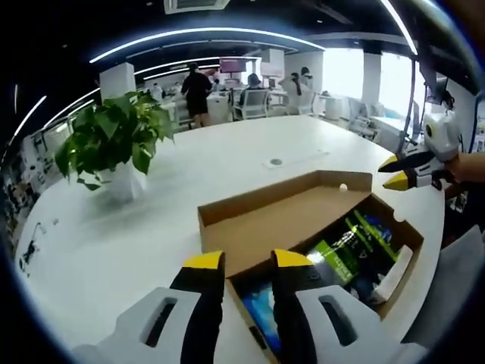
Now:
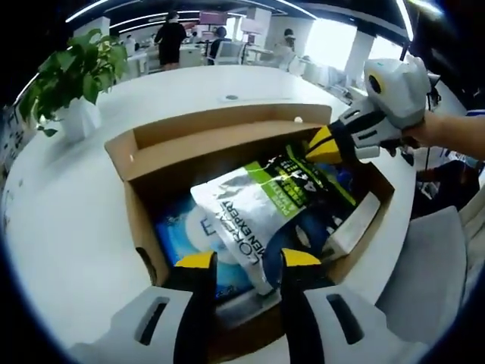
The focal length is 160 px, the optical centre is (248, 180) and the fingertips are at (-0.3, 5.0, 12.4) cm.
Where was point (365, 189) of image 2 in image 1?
[401, 242]
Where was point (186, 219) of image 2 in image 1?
[267, 294]
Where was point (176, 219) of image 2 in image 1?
[259, 294]
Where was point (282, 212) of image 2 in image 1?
[342, 280]
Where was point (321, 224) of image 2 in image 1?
[368, 282]
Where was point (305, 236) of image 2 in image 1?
[356, 292]
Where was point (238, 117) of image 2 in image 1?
[289, 190]
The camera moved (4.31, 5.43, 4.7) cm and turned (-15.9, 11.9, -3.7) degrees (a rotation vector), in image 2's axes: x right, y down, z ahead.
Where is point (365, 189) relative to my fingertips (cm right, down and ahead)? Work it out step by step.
In image 1: (401, 242)
Lens distortion: too large to triangulate
Depth: about 20.0 cm
Right of the camera: about 18.2 cm
Down from the camera: about 1.5 cm
Offset = (right, down, depth) - fingertips = (18.2, 1.5, 20.0) - (-0.3, 5.0, 12.4) = (18.5, -3.5, 7.6) cm
Is that point where the fingertips would close? no
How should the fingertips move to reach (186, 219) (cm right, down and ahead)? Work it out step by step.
In image 1: (267, 294)
Lens distortion: too large to triangulate
Depth: about 15.1 cm
Right of the camera: about -6.4 cm
Down from the camera: about 4.0 cm
Offset = (right, down, depth) - fingertips = (-6.4, 4.0, 15.1) - (-0.3, 5.0, 12.4) = (-6.1, -1.0, 2.7) cm
Is that point where the fingertips would close? no
